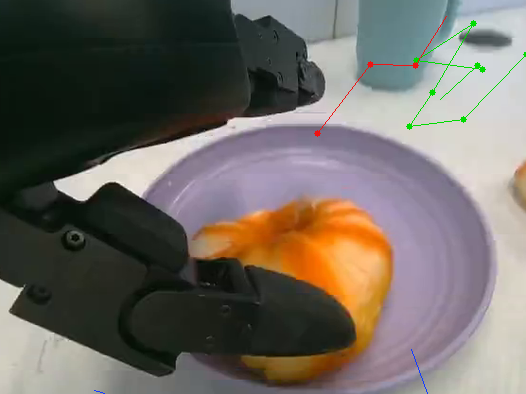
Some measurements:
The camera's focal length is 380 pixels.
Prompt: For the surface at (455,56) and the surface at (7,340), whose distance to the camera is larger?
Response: The surface at (455,56)

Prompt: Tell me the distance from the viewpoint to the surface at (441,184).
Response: ~21.2 centimeters

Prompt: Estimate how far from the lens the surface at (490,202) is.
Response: ~23.2 centimeters

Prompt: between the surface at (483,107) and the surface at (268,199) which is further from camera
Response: The surface at (483,107)

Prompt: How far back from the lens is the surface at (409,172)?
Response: ~22.9 centimeters

